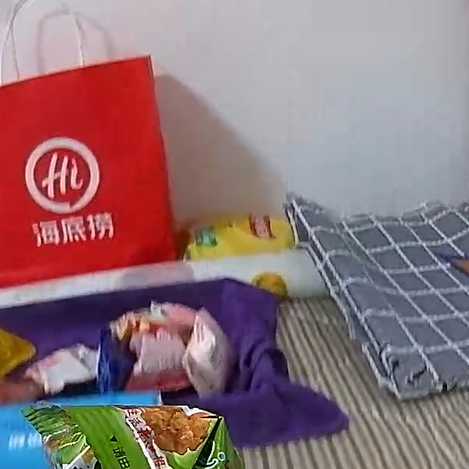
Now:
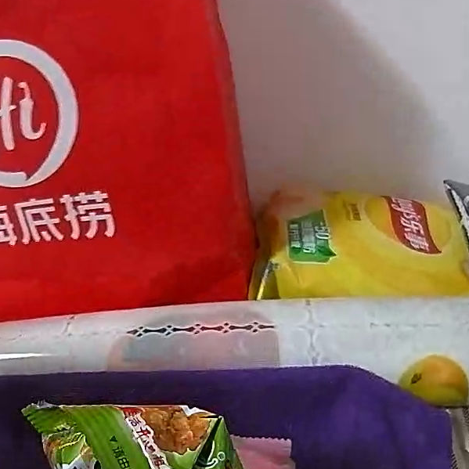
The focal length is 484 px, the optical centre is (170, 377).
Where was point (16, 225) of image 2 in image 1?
[60, 232]
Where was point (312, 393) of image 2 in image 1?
[209, 289]
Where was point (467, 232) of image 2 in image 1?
[292, 227]
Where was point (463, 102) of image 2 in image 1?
[291, 160]
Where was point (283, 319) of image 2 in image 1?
[197, 268]
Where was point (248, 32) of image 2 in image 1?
[173, 134]
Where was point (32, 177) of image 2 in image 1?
[73, 207]
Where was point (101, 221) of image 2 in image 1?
[106, 229]
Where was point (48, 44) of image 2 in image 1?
[86, 142]
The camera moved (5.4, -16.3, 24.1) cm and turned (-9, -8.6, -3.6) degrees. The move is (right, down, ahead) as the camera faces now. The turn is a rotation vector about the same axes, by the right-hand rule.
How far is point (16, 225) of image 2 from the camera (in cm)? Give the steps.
Same point in image 1: (60, 232)
Lens distortion: too large to triangulate
Estimated depth ~ 25.9 cm
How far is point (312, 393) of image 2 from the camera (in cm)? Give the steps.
Same point in image 1: (209, 289)
Lens distortion: small
Corrected for the turn = (209, 289) rotated by (9, 8.6, 3.6) degrees = (295, 209)
Disparity in y = 209 - 393 = -184 px
Pixels from centre = 209 - 377 = -168 px
Depth = (focal length * move down - pixels from centre * move ahead) / disparity = (484 * (-16.3) - (-168) * 24.1) / (-184) = (-7889.2 - (-4048.8)) / (-184) = -3840.4 / (-184) = 20.9 cm
